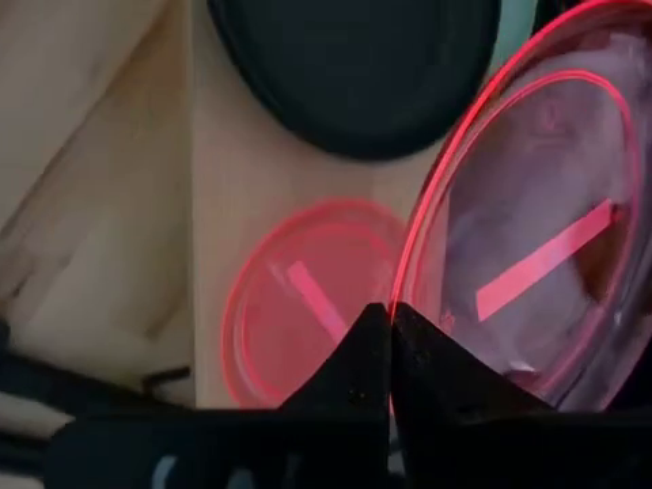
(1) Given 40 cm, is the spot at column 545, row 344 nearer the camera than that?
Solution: yes
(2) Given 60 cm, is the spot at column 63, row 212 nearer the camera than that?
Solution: yes
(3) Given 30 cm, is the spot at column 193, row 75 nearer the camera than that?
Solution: yes
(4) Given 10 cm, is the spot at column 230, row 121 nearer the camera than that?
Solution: no
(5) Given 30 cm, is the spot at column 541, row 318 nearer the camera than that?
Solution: yes
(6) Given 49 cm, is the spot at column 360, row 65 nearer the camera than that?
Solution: yes
